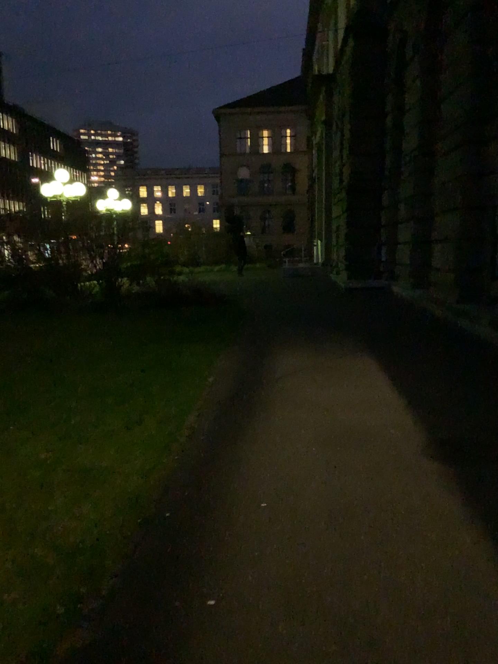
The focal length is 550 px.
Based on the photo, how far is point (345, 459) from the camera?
11.9 ft

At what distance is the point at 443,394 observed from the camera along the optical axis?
491cm

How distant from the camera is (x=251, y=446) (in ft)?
12.9

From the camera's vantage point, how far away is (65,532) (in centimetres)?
280

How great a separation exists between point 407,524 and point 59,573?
5.55 feet

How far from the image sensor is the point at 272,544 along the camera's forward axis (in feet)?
8.73

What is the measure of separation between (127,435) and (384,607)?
8.01 ft

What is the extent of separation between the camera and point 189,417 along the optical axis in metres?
4.60

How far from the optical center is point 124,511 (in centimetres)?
303

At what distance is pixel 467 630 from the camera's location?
2057mm

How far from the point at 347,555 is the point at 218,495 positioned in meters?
0.92

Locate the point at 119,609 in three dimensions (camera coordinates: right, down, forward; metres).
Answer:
(-0.52, 1.16, 2.24)

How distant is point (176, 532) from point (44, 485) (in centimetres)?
99

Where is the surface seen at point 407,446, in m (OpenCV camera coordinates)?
(1.10, 0.84, 3.81)

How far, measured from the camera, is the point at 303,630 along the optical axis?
209 centimetres

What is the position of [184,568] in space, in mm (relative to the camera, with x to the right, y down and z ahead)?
(-290, 1107, 2504)
